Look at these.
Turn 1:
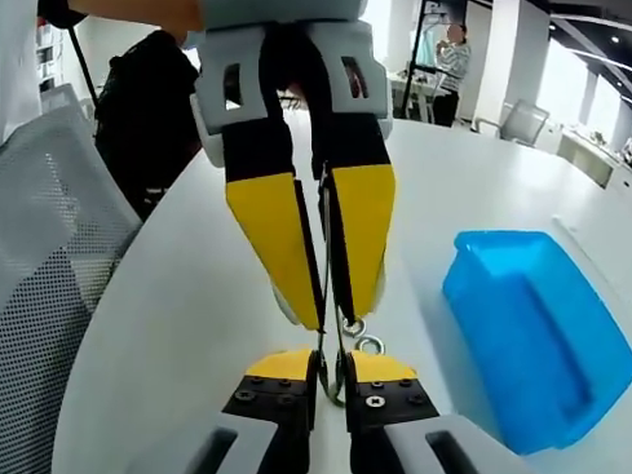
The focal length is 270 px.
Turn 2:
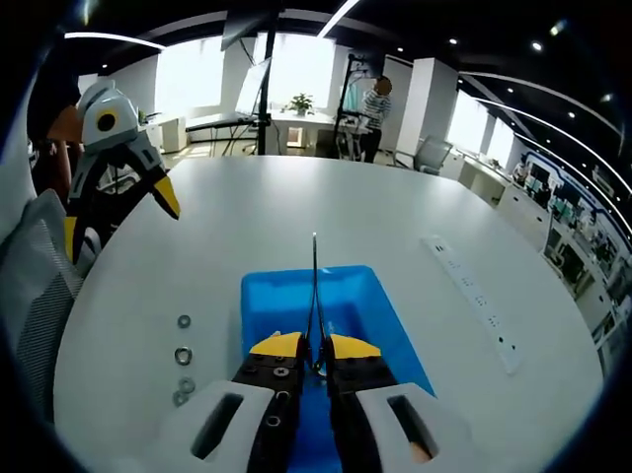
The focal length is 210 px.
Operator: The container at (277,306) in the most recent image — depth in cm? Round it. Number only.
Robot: 20
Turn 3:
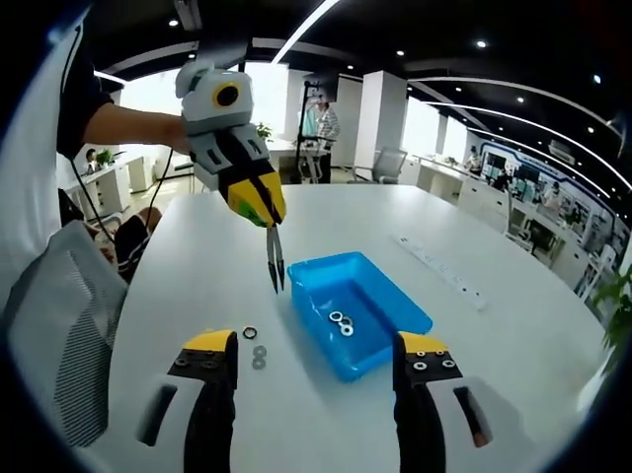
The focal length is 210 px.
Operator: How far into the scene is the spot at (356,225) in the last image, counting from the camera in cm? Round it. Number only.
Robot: 53
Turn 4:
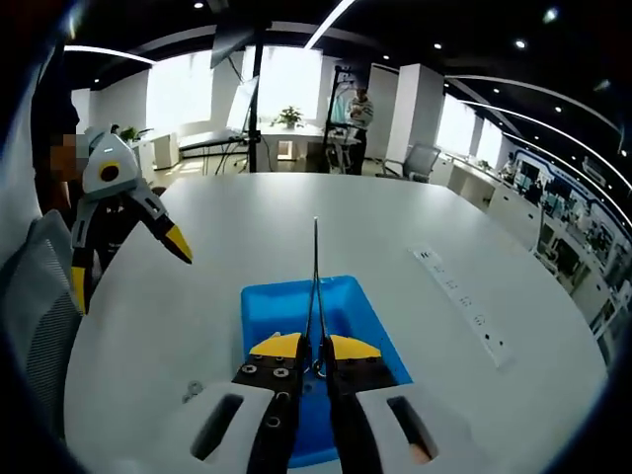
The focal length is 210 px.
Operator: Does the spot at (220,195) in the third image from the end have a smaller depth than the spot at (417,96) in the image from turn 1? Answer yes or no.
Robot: yes
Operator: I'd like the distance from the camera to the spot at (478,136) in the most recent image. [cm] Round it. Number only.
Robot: 380
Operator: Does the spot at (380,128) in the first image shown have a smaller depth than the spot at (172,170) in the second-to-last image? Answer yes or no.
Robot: yes
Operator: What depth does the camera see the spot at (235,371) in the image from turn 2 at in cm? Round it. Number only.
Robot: 14
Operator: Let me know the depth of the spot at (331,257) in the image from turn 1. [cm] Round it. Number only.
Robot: 9
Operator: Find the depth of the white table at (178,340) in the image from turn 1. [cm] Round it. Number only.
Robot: 16
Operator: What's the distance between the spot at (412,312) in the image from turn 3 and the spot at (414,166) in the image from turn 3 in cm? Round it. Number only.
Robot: 307
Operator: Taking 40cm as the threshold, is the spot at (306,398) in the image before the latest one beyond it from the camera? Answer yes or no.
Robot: no
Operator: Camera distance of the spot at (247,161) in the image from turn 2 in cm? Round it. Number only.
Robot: 57
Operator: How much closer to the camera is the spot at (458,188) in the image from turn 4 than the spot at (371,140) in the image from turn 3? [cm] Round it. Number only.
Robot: 141
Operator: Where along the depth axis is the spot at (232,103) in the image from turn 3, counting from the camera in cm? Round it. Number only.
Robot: 16
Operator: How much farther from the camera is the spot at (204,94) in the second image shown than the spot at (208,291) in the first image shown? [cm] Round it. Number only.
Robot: 273
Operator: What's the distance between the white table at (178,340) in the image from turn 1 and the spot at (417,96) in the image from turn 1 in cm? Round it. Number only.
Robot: 236
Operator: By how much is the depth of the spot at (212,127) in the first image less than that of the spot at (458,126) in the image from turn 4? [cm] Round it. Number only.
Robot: 354
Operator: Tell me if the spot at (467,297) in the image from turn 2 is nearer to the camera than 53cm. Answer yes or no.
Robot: yes
